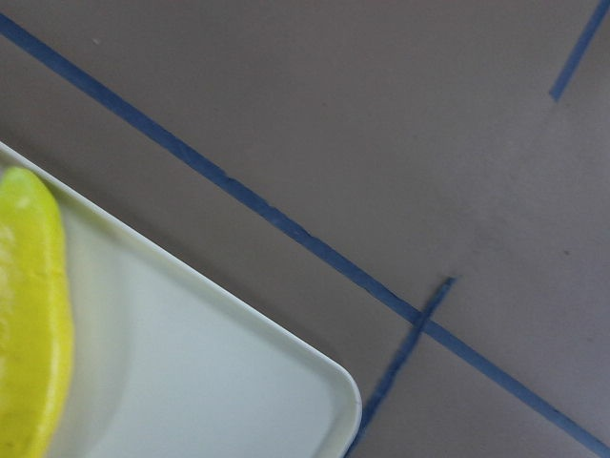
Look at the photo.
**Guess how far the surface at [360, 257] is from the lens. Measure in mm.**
292 millimeters

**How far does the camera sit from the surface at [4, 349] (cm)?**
21.2 centimeters

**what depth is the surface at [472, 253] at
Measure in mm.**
314 millimeters

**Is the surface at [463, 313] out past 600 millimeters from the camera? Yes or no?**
no

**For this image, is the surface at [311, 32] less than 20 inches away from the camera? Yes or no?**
yes

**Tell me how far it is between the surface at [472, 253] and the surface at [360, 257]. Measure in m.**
0.085 meters

